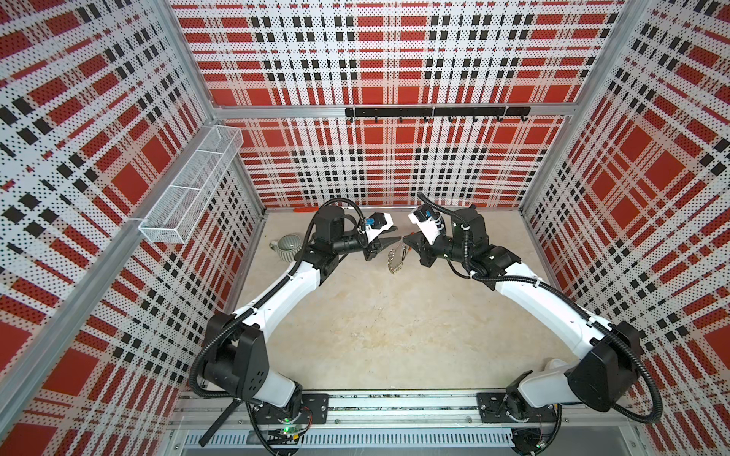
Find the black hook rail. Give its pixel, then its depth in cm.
(400, 113), 91.0 cm
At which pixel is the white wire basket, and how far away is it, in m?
(221, 146), 0.919 m
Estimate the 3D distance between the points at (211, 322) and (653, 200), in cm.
99.4
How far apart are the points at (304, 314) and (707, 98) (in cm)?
113.4
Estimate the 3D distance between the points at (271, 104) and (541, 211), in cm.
111.8
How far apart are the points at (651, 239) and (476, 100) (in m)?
0.623
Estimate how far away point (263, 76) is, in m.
0.856
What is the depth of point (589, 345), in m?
0.425
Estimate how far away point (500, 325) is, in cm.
88.9
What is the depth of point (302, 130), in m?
1.004
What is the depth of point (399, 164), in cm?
113.6
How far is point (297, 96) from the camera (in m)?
0.903
